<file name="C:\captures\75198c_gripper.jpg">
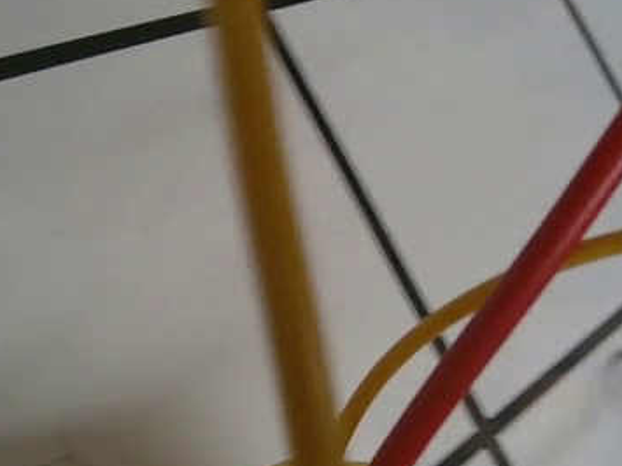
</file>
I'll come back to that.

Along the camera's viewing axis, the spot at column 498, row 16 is 18 centimetres out.
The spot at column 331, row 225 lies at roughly 14 centimetres from the camera.
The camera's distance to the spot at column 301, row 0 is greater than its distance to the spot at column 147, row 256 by 3 centimetres.
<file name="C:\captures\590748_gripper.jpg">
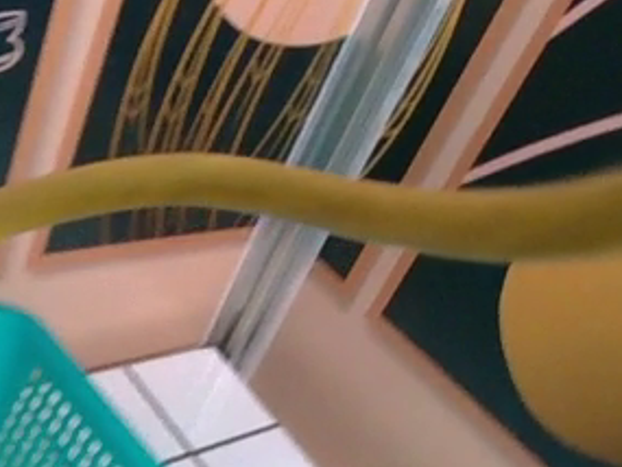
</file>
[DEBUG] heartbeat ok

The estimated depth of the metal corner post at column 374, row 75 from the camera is 66 centimetres.
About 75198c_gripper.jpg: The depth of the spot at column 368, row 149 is 15 centimetres.
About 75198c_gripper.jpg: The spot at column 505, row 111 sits 17 centimetres from the camera.
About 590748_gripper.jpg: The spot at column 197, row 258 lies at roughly 70 centimetres from the camera.
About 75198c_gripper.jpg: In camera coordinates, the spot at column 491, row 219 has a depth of 16 centimetres.
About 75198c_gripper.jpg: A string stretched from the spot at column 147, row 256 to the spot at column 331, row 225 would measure 4 centimetres.
